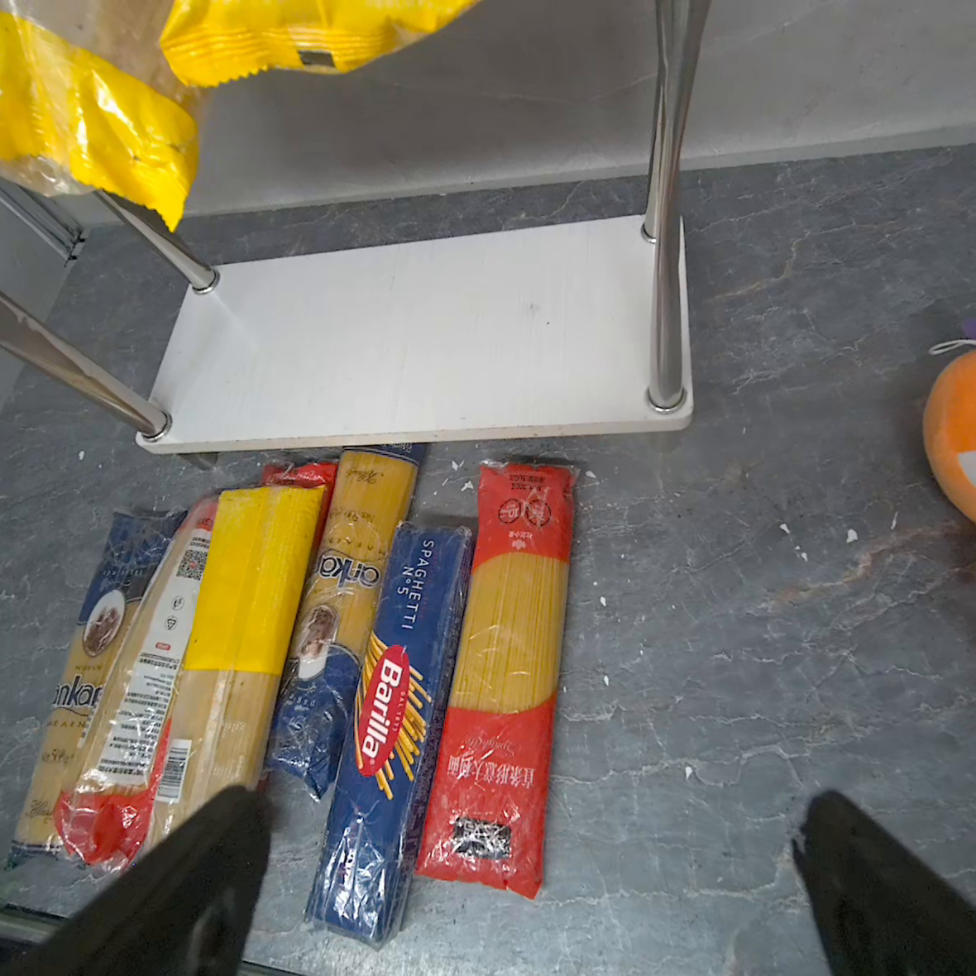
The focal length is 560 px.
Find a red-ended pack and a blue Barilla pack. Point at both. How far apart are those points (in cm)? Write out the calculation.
Red-ended pack: at (493, 770), depth ≈ 38.3 cm
Blue Barilla pack: at (388, 763), depth ≈ 38.3 cm
Difference in the image plane ≈ 7.2 cm
Depth difference = 38.3 - 38.3 = 0.0 cm
Distance = √(difference in the image plane² + depth difference²) = √(7.2² + 0.0²) = 7.2 cm
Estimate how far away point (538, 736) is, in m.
0.391
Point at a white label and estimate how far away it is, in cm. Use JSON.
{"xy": [140, 718], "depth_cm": 43.6}
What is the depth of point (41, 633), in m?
0.538
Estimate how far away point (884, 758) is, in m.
0.369
